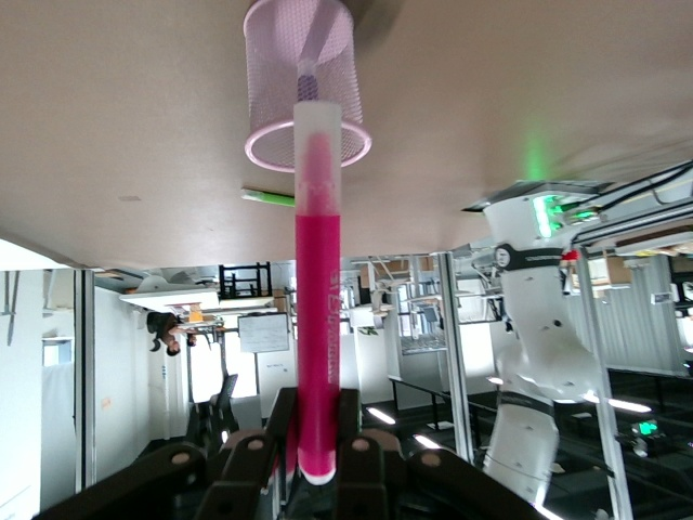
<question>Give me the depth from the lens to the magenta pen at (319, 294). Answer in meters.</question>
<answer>Depth: 0.136 meters.</answer>
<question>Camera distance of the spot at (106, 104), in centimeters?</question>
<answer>The depth is 38.9 centimeters.</answer>
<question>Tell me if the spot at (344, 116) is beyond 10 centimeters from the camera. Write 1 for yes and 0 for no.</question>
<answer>1</answer>
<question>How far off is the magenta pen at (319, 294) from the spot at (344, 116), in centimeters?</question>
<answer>Best guess: 17.6 centimeters.</answer>
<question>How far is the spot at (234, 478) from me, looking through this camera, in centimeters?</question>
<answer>The camera is 10.3 centimeters from the spot at (234, 478).</answer>
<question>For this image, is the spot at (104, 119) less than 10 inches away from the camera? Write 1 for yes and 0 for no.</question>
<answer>0</answer>
